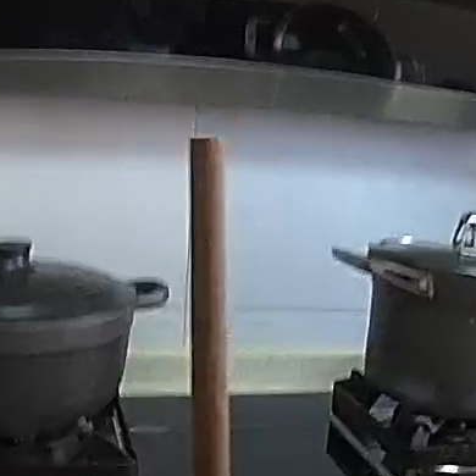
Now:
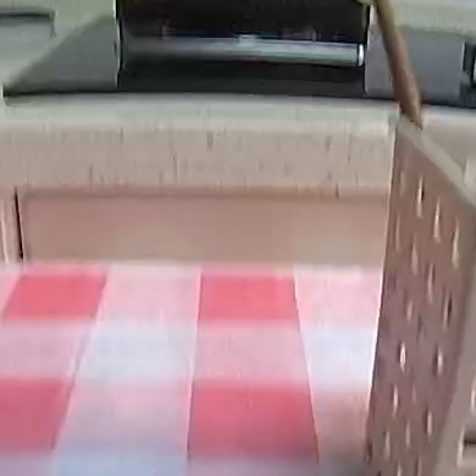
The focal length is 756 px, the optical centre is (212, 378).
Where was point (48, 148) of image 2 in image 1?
out of view
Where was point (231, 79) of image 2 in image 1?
out of view
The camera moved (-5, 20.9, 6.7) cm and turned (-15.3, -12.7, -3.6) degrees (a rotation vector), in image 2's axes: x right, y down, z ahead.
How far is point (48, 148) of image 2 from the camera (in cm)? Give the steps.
In image 1: out of view, so can't triangulate
Depth ~ 41.2 cm
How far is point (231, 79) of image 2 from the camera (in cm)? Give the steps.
In image 1: out of view, so can't triangulate
Depth ~ 50.3 cm
